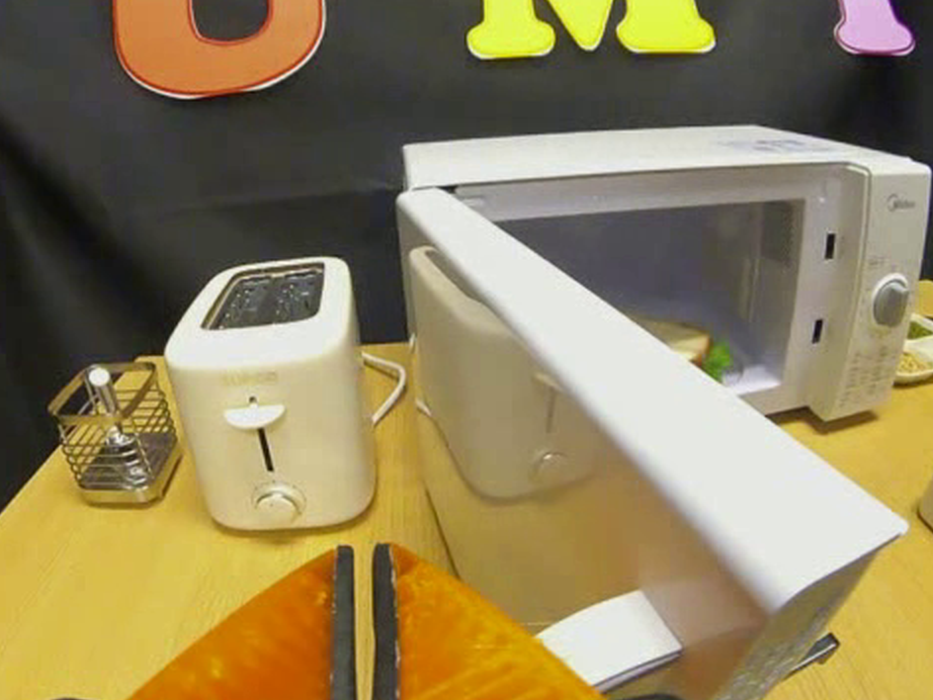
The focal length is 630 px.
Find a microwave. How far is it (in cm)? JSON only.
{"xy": [702, 256], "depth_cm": 53.2}
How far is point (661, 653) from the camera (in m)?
0.090
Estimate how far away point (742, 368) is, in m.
0.463
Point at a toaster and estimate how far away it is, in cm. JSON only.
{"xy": [271, 392], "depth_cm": 35.6}
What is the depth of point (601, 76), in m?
0.715
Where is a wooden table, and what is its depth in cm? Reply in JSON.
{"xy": [50, 612], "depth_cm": 30.6}
